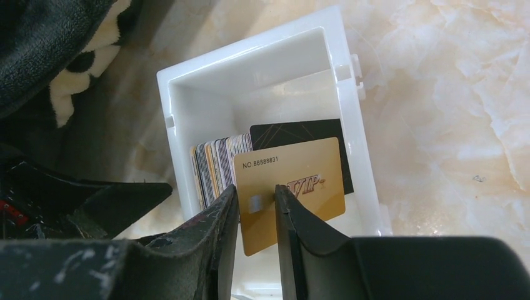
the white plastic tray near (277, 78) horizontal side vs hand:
right
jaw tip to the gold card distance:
2.7 centimeters
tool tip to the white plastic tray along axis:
10.1 centimeters
